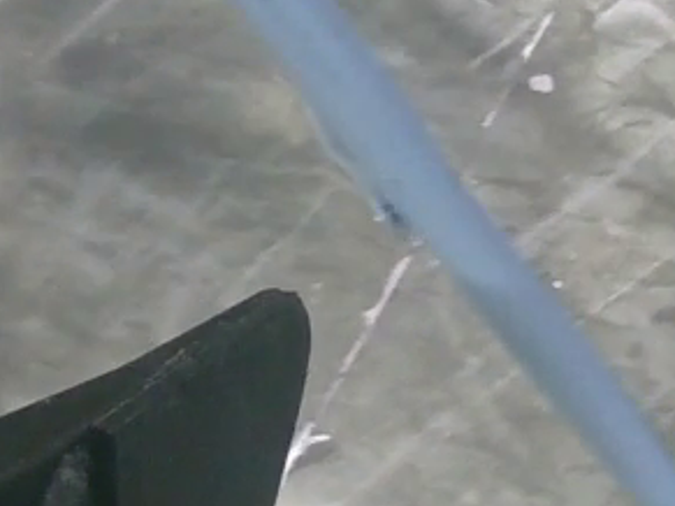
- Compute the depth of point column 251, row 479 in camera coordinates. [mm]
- 135 millimetres
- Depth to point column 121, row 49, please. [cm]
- 34.6 centimetres
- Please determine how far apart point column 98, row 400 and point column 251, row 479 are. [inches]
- 1.3 inches
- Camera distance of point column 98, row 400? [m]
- 0.109 metres
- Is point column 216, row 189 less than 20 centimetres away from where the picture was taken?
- nope
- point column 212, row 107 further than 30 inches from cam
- nope
